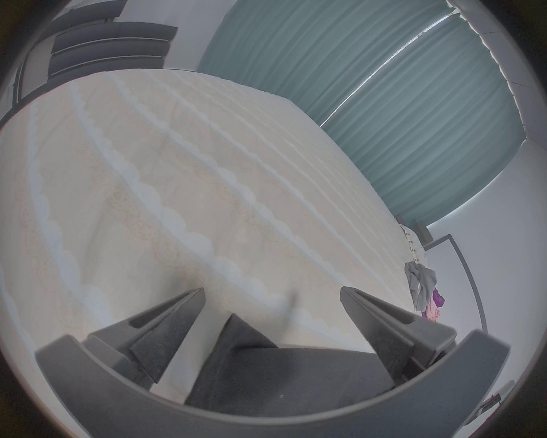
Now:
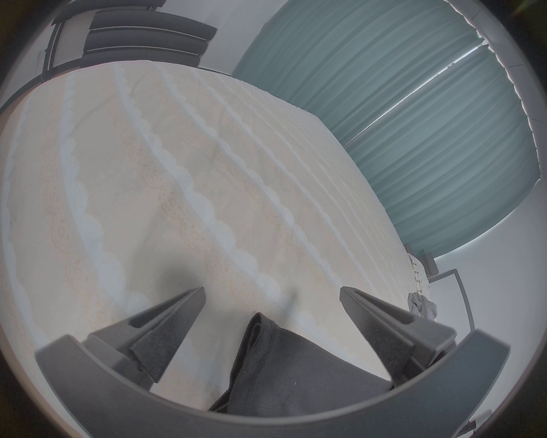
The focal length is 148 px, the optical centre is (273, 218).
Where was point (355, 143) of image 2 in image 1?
[332, 121]
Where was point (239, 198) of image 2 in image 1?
[189, 182]
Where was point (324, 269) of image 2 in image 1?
[297, 245]
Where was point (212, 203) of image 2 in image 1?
[158, 191]
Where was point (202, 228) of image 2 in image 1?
[148, 217]
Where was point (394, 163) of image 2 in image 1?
[374, 136]
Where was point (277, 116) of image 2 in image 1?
[239, 101]
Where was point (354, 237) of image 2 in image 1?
[334, 211]
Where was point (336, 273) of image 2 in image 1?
[313, 249]
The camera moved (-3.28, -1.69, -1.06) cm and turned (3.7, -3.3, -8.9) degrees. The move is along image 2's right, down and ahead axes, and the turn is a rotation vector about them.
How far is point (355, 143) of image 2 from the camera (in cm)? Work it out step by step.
In image 1: (332, 121)
Lens distortion: too large to triangulate
Depth by eye ≈ 123.2 cm
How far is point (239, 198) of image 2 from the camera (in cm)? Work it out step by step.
In image 1: (189, 182)
Lens distortion: too large to triangulate
Depth by eye ≈ 14.2 cm
